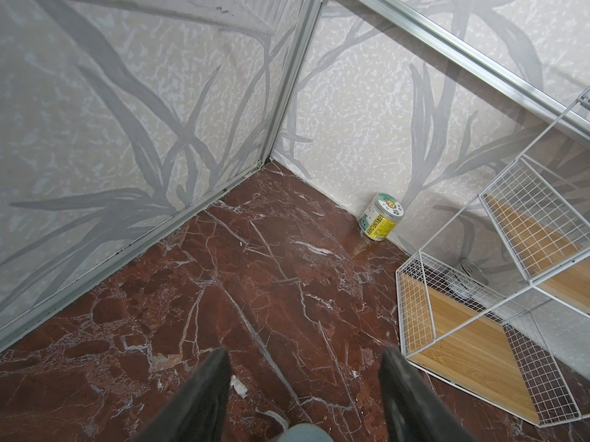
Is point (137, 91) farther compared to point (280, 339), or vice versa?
point (280, 339)

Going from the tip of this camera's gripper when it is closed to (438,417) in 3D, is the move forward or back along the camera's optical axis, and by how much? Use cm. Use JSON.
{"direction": "back", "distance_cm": 3.6}

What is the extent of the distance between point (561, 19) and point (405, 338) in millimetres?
561

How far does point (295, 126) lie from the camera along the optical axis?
65.2cm

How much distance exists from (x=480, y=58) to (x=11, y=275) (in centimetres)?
74.4

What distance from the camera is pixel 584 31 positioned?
0.38 meters

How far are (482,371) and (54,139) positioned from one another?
734 millimetres

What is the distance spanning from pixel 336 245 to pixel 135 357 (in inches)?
15.75

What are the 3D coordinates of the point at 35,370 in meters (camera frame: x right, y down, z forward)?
(-0.267, 0.145, 0.266)

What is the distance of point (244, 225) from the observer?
1.635 ft

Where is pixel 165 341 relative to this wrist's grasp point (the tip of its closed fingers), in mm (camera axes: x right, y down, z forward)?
(-169, 94, 230)

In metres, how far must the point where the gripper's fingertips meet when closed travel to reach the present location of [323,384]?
0.32

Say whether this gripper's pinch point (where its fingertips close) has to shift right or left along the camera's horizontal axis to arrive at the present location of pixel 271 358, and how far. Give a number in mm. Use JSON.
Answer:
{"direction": "left", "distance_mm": 37}

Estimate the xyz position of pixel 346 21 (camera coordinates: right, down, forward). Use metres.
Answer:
(0.106, -0.380, 0.498)

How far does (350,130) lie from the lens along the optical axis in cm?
60.1

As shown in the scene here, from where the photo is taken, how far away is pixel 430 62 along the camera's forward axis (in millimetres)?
474

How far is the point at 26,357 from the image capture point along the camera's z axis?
0.887 ft

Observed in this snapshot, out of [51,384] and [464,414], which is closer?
[51,384]

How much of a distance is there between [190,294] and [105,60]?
0.924 feet

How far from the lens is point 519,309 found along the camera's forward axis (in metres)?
0.63

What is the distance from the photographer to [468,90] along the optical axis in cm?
47.2

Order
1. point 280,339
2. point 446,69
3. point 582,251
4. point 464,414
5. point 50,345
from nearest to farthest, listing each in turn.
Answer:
point 582,251, point 50,345, point 280,339, point 464,414, point 446,69

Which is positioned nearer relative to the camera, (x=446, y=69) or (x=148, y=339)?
(x=148, y=339)

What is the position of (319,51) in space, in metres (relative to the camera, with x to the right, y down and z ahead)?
(0.055, -0.352, 0.545)

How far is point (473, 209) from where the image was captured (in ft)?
1.88

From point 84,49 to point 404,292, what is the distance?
598mm

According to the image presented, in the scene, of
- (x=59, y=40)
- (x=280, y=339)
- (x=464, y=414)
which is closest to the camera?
(x=59, y=40)
